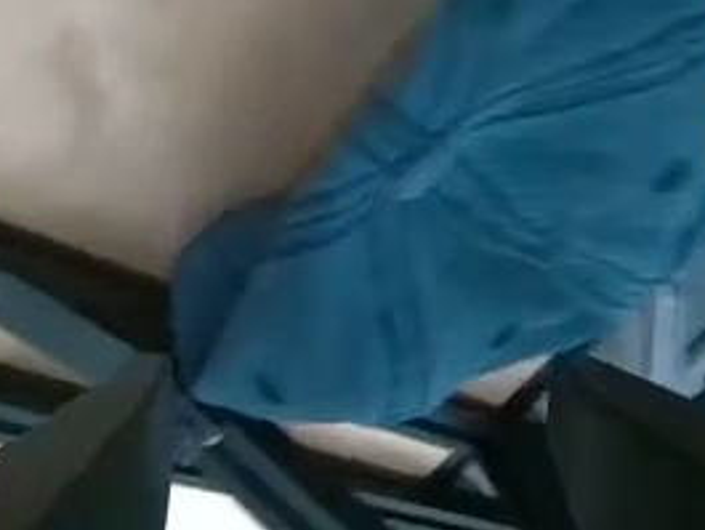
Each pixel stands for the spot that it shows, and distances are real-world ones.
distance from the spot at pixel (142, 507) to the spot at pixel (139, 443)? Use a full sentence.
Between the spot at pixel (142, 507) and the spot at pixel (139, 443), the distance is 0.7 cm.

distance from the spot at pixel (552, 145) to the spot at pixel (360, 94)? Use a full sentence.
Between the spot at pixel (552, 145) and the spot at pixel (360, 94), the distance is 10.1 cm.

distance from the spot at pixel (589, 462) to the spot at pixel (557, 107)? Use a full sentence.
Between the spot at pixel (589, 462) and the spot at pixel (557, 107), the distance is 11.2 cm.

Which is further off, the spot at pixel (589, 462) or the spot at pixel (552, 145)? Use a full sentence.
From the camera's viewpoint, the farther of the spot at pixel (589, 462) and the spot at pixel (552, 145) is the spot at pixel (552, 145).

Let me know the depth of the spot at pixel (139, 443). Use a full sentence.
From where the picture was taken, the spot at pixel (139, 443) is about 8.6 cm away.

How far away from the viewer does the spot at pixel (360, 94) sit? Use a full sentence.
Along the camera's viewing axis, the spot at pixel (360, 94) is 28.6 cm out.

